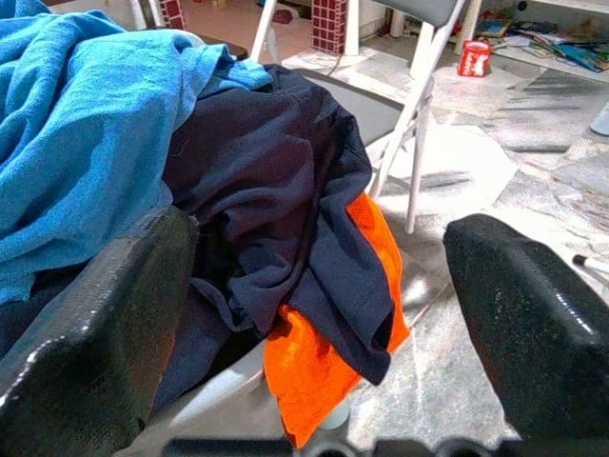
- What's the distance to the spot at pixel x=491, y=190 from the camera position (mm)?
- 1193 millimetres
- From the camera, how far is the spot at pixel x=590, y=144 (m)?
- 1.343 metres
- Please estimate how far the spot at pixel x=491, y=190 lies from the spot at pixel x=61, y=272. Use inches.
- 48.3 inches
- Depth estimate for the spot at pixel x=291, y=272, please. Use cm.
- 22.3 centimetres
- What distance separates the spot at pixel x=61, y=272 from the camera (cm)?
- 19.7 centimetres
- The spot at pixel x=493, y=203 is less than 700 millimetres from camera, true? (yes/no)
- no
